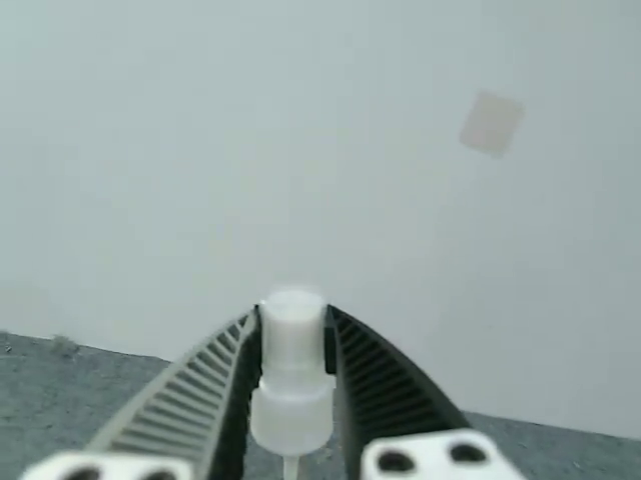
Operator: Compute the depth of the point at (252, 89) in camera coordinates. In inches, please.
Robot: It's roughly 17.2 inches from the lens.
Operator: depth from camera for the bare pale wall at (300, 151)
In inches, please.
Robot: About 18.2 inches from the camera.
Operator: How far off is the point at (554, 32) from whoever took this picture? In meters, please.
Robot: The camera is 0.426 meters from the point at (554, 32).
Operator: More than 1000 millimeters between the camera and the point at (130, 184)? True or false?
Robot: False.
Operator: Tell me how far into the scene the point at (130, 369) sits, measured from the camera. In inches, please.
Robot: It's about 18.7 inches away.
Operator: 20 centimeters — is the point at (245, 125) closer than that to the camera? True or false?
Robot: False.
